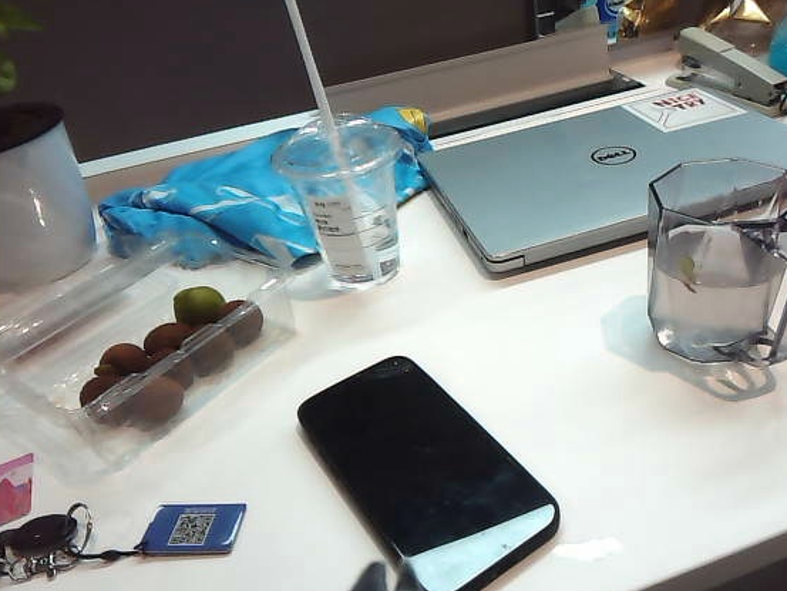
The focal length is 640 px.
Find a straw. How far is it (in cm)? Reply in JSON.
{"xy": [310, 69], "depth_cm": 47.9}
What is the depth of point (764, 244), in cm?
32.0
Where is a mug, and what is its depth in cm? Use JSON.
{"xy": [726, 264], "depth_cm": 34.4}
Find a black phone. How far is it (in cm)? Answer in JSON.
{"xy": [429, 472], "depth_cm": 34.5}
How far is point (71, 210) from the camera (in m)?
0.562
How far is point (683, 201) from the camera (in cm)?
39.2
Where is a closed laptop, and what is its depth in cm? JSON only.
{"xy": [612, 163], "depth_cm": 58.6}
